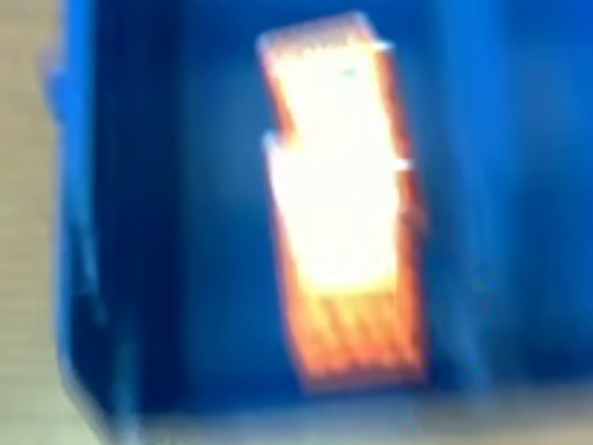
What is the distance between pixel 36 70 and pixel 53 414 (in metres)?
0.111

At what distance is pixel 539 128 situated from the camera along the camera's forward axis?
288mm

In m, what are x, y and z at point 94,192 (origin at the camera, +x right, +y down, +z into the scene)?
(-0.043, -0.007, 0.220)

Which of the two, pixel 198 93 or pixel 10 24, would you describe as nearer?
pixel 198 93

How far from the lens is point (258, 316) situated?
28.4cm

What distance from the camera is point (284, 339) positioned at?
0.920 feet

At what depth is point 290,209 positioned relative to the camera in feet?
0.811

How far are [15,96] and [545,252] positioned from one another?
177 mm

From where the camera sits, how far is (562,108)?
288 millimetres

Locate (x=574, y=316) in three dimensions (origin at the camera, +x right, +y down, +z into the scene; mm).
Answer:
(83, 28, 272)

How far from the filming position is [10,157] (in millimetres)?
317

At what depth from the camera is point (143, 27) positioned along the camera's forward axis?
271 millimetres

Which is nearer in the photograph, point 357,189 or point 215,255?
point 357,189

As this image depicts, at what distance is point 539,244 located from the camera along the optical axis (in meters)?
0.279

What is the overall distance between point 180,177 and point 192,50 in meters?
0.043

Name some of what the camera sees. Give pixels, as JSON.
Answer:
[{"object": "blue tray", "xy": [449, 73]}]

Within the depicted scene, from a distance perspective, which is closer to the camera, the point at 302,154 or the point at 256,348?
the point at 302,154

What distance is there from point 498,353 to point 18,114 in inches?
7.18
